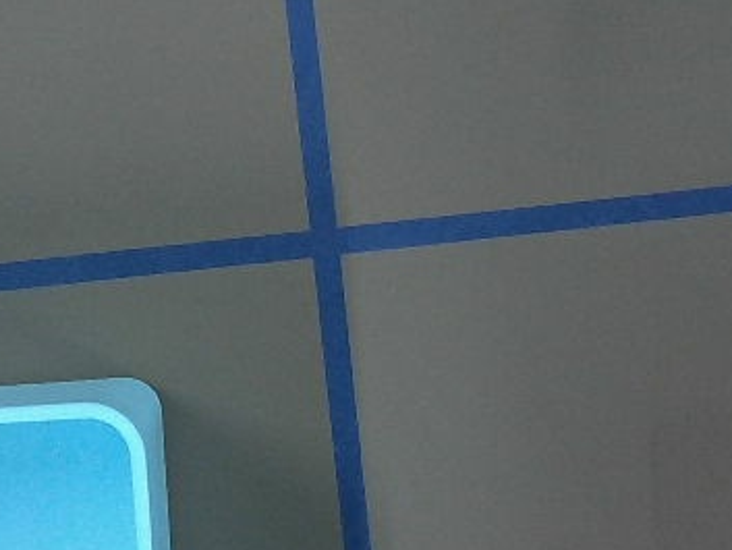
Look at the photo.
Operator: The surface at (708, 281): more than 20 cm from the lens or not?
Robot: yes
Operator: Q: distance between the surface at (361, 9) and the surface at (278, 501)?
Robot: 18.4 cm
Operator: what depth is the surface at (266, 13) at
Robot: 34.7 cm
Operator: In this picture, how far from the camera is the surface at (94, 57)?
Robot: 34.3 cm
